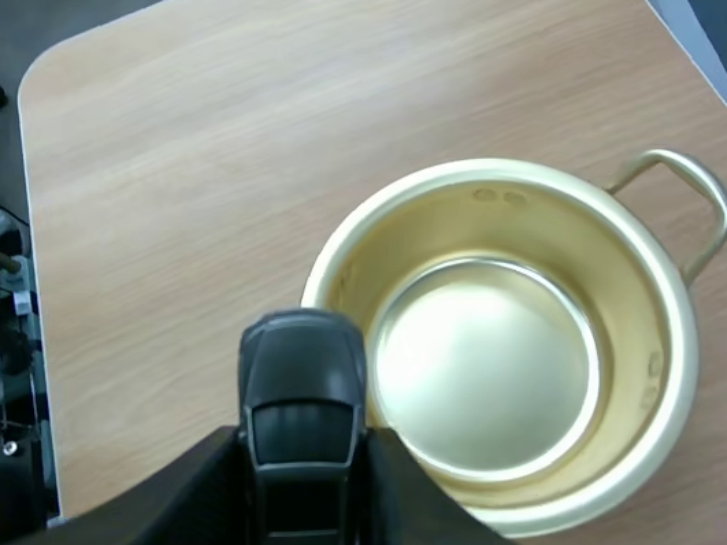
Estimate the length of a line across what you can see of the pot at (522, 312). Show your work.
Actual size ≈ 16.3 cm
Edge pixels: (511, 160), (531, 535)
Size in the image = √((531 - 511)² + (535 - 160)²) = 376 px
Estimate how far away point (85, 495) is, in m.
0.30
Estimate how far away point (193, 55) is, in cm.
40.0
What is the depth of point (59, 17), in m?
1.47
